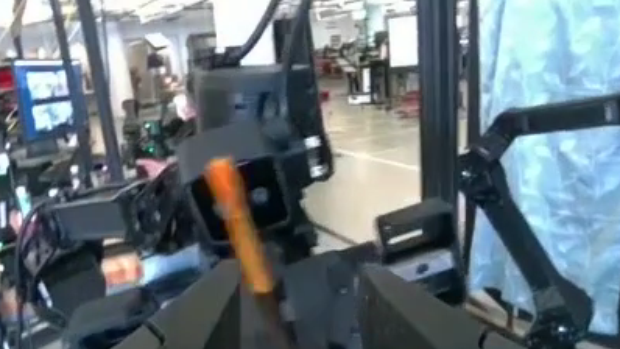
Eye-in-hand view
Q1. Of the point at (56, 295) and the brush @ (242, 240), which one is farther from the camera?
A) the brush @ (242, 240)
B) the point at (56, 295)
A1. B

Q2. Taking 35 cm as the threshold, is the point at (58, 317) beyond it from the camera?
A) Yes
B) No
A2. A

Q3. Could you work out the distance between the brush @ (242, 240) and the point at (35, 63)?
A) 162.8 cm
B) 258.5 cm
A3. B

